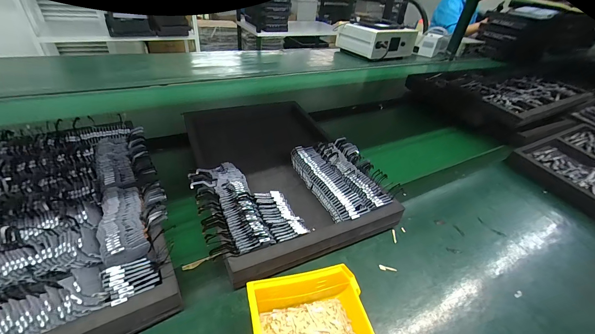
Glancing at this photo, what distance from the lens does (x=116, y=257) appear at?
1.030ft

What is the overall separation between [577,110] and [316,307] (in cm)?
83.6

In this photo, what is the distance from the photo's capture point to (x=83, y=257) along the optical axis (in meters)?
0.321

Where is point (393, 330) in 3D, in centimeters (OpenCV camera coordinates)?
(12.3, 21.1, 33.4)

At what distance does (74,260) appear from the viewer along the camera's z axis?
316mm

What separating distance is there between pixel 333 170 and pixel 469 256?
259mm

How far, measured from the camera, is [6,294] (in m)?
0.280

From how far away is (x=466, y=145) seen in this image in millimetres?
794

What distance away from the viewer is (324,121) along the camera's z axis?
1326 mm

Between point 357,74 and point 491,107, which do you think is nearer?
point 491,107

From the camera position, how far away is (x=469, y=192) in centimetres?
53.0

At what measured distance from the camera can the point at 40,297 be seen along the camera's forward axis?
280mm

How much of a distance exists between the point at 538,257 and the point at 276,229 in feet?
1.410

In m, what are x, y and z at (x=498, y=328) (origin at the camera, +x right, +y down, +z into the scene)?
(0.265, 0.214, 0.343)

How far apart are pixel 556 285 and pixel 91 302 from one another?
2.062 ft

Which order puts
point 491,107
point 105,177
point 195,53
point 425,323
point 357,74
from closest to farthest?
1. point 425,323
2. point 105,177
3. point 491,107
4. point 357,74
5. point 195,53

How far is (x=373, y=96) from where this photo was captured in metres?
1.309

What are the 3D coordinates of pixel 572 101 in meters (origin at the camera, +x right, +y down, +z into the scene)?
(0.715, -0.170, 0.677)

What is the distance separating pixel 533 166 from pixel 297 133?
1.701 ft

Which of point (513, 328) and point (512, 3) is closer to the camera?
point (513, 328)

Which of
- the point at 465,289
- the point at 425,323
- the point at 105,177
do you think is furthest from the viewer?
the point at 105,177

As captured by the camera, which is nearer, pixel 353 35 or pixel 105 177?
pixel 105 177

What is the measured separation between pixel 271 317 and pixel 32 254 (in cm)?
30.0
